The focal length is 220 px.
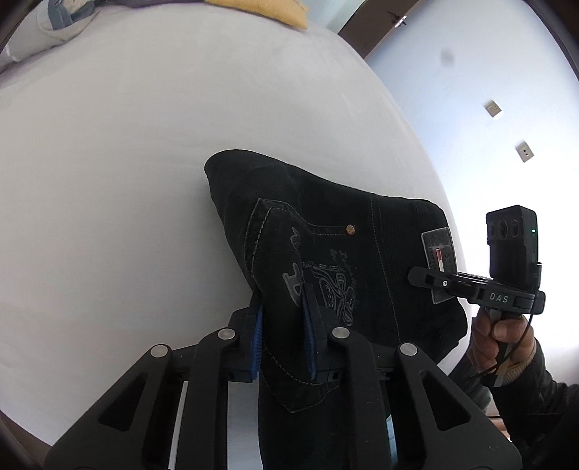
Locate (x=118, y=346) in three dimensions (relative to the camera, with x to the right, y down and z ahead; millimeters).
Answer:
(-129, 85, 127)

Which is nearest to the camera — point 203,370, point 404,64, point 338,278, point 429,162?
point 203,370

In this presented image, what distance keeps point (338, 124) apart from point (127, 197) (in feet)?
1.27

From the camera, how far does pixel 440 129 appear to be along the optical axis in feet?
4.07

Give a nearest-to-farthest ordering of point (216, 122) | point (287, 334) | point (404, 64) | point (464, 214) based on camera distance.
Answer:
point (287, 334), point (216, 122), point (464, 214), point (404, 64)

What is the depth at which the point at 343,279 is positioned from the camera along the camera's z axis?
175 millimetres

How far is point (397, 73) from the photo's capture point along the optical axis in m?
1.59

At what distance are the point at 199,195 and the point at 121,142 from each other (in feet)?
0.41

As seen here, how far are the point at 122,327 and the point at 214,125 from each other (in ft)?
0.83

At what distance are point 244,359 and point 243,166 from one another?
14.4cm

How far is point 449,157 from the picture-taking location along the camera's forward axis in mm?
1194

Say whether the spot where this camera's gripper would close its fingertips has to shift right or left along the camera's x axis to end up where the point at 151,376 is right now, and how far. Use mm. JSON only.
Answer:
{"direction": "left", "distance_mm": 42}

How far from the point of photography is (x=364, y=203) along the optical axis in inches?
8.17

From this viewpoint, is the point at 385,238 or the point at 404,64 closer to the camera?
the point at 385,238

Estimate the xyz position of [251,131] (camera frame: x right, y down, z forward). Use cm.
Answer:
(-4.4, -14.6, 28.4)

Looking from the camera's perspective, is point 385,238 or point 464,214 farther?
point 464,214

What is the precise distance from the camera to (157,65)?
269 millimetres

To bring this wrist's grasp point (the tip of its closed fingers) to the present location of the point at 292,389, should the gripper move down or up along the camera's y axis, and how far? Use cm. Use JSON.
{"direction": "down", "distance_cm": 5.5}

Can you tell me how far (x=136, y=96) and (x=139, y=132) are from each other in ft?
0.29

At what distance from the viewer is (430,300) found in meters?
0.20

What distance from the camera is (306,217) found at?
178 mm

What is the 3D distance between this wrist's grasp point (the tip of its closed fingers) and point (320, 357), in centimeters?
6.3

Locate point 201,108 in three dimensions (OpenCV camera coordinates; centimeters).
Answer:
(-11.6, -18.1, 26.5)

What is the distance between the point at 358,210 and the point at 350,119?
336mm

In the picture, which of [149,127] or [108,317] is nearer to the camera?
[108,317]

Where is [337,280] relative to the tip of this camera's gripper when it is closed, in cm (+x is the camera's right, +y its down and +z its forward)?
(4.1, -0.2, 3.9)

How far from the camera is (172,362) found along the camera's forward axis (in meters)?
0.07
